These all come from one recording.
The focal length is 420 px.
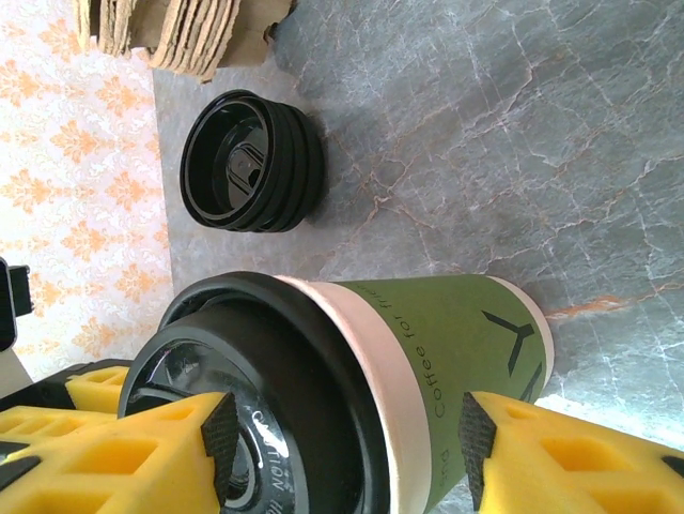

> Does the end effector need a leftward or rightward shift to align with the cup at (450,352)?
right
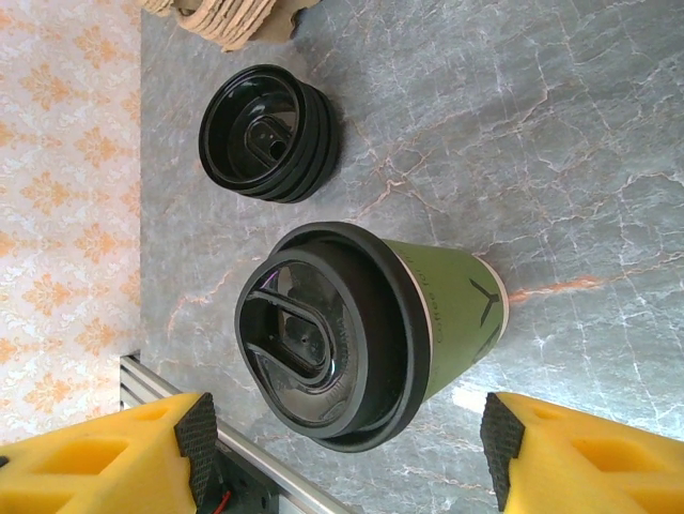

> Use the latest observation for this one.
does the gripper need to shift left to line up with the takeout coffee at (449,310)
nope
